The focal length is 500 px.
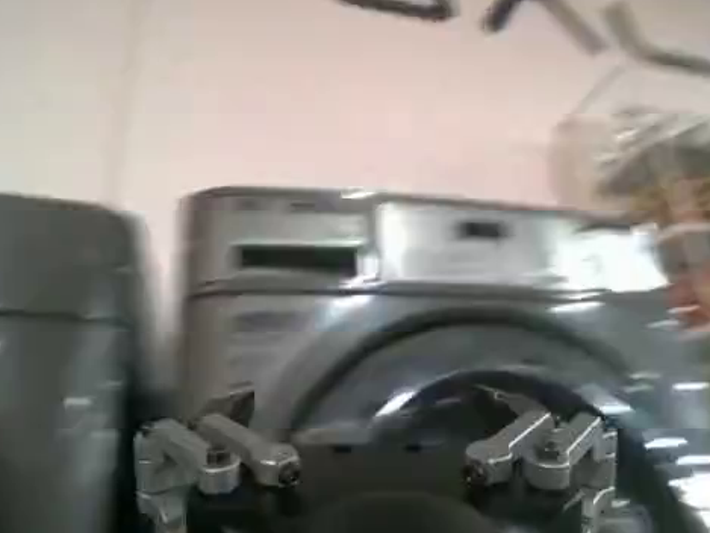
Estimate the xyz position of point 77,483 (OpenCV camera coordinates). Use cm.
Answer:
(-24.7, 19.4, 43.3)

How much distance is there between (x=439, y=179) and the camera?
178.3 cm

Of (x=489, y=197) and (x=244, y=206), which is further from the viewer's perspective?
(x=489, y=197)

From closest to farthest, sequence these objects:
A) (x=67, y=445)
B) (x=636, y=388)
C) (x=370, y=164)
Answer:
(x=67, y=445) < (x=636, y=388) < (x=370, y=164)

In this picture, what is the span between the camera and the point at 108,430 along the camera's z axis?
1.499 feet

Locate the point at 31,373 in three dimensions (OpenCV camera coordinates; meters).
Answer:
(-0.304, 0.100, 0.457)

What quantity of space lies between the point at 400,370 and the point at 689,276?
5.023 feet

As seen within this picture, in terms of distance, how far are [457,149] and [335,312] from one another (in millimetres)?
1454

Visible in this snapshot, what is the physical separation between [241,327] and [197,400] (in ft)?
0.28

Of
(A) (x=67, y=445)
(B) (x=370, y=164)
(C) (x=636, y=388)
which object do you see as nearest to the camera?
(A) (x=67, y=445)

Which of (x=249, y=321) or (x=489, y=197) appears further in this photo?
(x=489, y=197)

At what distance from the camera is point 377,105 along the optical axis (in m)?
1.82

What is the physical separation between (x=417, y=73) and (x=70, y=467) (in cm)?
184.3

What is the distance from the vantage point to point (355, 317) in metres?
0.56

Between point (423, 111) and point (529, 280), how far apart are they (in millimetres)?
1405

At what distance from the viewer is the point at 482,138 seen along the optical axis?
1941 mm

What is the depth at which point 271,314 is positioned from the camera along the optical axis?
0.55 m

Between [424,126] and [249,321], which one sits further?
[424,126]

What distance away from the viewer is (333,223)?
602mm

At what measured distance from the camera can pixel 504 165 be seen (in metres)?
1.93

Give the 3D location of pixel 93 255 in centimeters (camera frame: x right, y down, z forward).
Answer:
(-28.2, -1.2, 53.2)

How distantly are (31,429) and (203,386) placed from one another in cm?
15.6

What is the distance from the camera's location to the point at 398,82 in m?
1.90
